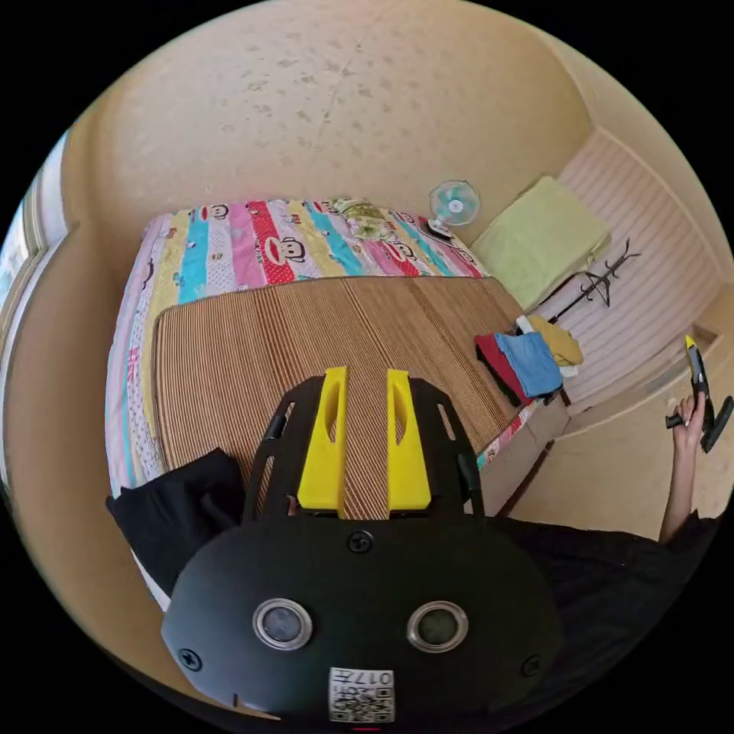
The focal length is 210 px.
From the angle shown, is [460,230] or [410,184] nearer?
[410,184]

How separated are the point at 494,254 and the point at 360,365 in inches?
91.25

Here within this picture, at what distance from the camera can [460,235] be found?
192.0cm

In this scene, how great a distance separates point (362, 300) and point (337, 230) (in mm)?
570

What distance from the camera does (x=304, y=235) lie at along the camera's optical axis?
93.6 centimetres

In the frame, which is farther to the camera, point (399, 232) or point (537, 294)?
point (537, 294)

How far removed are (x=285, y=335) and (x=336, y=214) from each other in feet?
3.266

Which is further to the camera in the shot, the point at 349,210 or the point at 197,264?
the point at 349,210

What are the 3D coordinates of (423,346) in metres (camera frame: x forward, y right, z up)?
(0.851, 0.211, 0.107)

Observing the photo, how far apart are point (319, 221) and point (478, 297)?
3.512ft

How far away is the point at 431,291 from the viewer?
105.5 centimetres

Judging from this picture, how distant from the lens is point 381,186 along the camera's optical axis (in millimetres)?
1208

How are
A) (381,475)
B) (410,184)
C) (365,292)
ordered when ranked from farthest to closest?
(410,184) → (365,292) → (381,475)

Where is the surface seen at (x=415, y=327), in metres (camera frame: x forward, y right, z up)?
(0.884, 0.184, 0.192)

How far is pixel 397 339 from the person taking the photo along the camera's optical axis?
2.677ft

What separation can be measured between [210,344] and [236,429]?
0.934ft

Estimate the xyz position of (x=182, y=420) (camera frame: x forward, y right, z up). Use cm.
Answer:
(43.6, -51.2, -12.6)

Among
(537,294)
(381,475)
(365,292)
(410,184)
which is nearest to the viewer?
(381,475)

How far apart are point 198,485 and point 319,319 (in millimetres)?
618

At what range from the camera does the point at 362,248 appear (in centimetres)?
105.4

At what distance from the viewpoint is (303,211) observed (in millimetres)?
1038

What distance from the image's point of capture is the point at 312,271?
83.6 cm

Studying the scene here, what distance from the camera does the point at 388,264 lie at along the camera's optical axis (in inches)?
41.62
